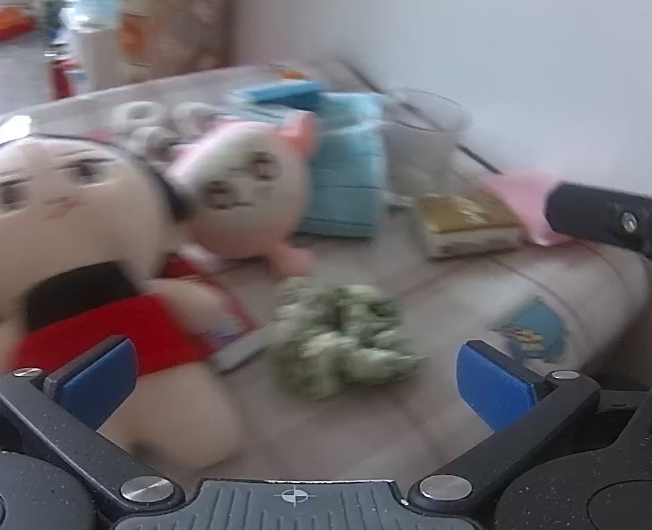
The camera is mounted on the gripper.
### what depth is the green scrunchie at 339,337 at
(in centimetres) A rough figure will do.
26 cm

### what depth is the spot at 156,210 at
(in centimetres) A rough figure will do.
26 cm

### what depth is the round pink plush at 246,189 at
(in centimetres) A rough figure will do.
30 cm

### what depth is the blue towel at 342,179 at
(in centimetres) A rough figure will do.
36 cm

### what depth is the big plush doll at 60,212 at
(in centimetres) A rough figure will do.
21 cm

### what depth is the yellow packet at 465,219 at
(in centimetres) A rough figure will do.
35 cm

